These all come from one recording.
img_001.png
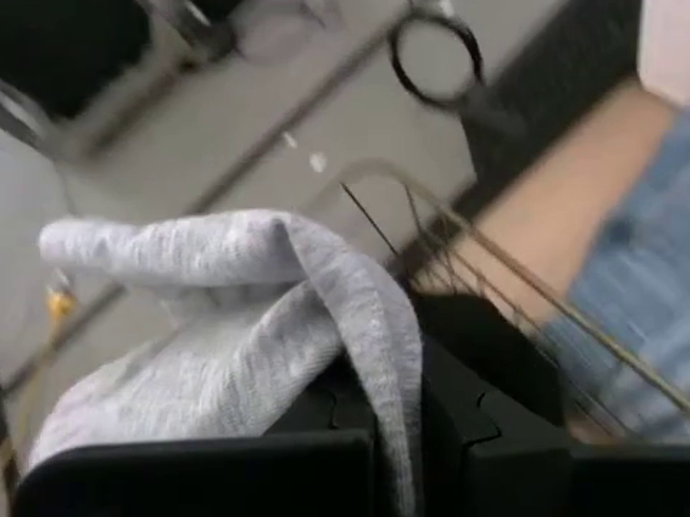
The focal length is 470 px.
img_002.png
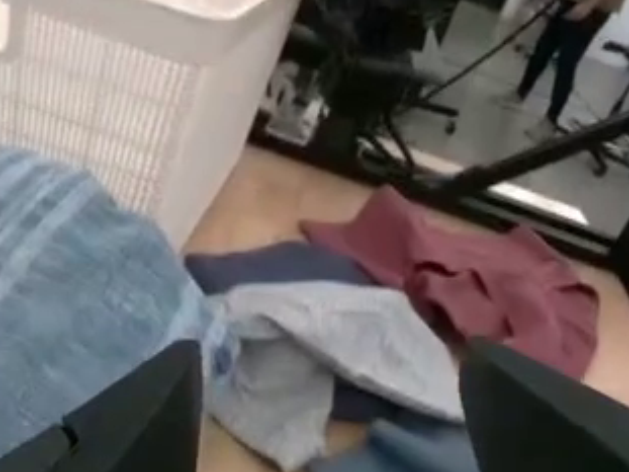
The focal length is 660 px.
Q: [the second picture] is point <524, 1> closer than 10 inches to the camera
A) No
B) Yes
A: A) No
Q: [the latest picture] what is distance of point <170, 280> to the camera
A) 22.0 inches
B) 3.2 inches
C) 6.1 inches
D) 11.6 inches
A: D) 11.6 inches
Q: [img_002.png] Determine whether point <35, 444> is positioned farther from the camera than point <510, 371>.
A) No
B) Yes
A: A) No
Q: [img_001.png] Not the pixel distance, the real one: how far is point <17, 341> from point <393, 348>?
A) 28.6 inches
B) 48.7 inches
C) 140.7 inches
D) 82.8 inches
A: D) 82.8 inches
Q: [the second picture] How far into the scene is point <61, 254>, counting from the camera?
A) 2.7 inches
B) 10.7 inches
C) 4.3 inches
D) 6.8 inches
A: B) 10.7 inches
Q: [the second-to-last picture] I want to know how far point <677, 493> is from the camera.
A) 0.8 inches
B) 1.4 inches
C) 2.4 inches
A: B) 1.4 inches
